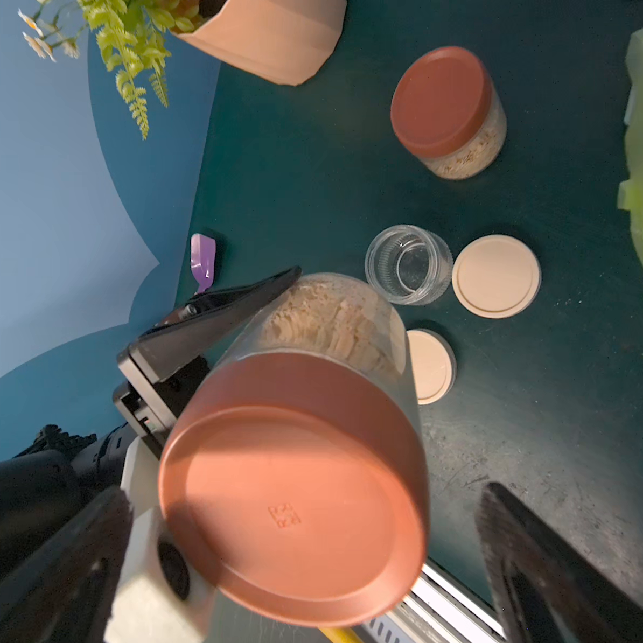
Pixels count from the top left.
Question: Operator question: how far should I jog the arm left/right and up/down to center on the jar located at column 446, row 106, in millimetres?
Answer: right: 125, then up: 89

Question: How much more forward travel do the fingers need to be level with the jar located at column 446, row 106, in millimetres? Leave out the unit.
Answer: 282

